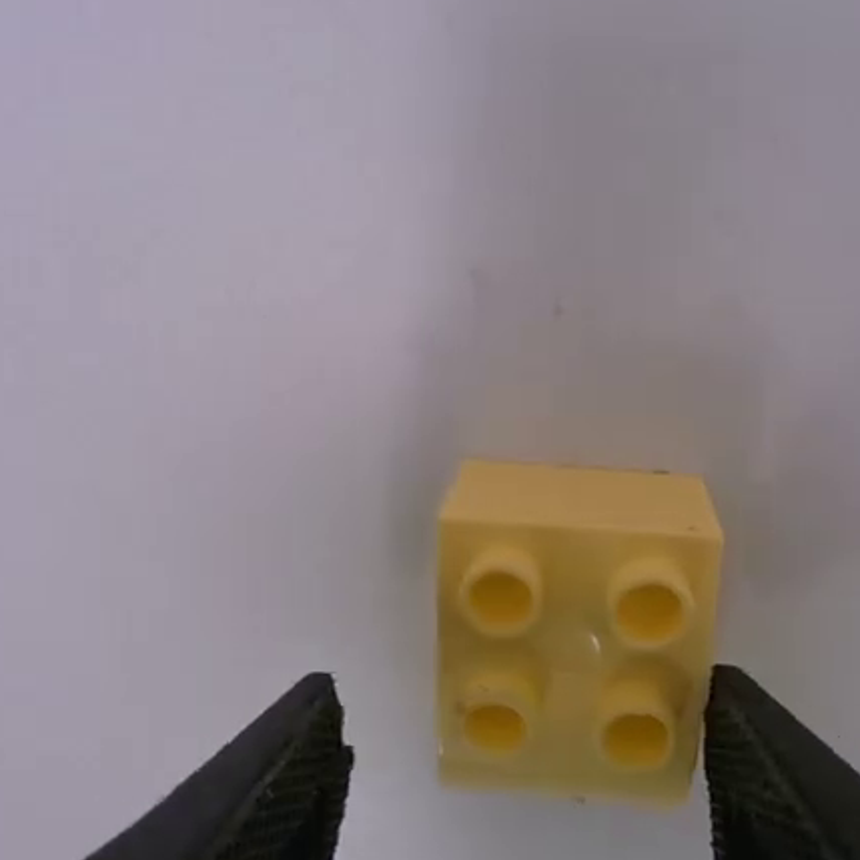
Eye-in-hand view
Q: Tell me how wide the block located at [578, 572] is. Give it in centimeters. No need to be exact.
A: 3 cm wide.
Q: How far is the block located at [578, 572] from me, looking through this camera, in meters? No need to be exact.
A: Roughly 0.08 m from the viewpoint.
